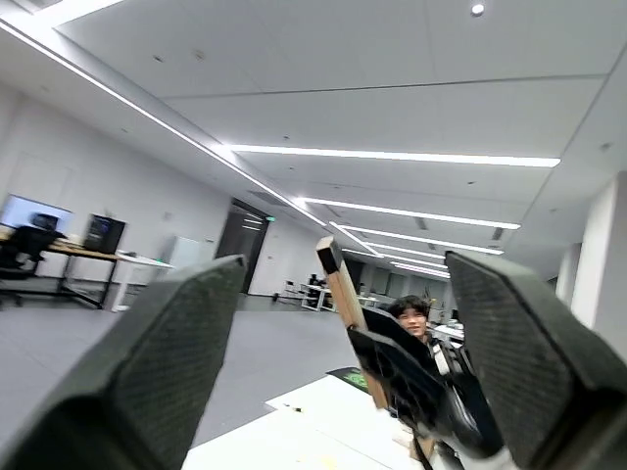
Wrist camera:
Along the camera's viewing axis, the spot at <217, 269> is 8.0 cm out.
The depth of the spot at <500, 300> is 6.9 cm.
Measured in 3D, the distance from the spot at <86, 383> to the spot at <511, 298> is 8.1 cm.
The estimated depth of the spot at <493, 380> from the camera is 7.2 cm.
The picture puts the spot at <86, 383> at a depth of 4.6 cm.
